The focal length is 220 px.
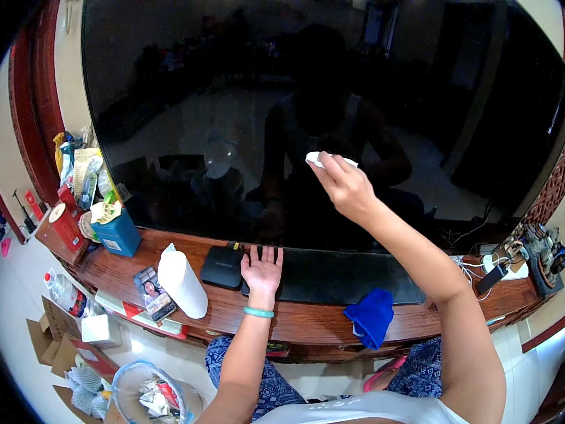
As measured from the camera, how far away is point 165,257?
37.4 centimetres

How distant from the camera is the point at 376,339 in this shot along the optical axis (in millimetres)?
406

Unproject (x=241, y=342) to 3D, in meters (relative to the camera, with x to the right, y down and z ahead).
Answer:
(-0.087, 0.263, 0.380)

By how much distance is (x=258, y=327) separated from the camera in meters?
0.398

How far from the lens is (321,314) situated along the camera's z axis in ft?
1.554

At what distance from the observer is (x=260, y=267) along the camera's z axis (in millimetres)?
506

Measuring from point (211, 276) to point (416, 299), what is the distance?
55.7 centimetres

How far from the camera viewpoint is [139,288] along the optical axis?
47.3 cm

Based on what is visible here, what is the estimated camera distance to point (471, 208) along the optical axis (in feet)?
2.195

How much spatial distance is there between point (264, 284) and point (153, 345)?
746 millimetres

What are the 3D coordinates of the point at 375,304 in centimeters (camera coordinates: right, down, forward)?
(22.1, 22.6, 45.9)

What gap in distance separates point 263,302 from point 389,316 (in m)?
0.301

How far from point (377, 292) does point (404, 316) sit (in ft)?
0.362

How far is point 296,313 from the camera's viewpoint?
0.480 meters

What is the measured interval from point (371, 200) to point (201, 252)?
478 mm

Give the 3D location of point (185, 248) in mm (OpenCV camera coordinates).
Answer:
(-292, 110, 599)

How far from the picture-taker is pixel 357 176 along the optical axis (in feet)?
1.007
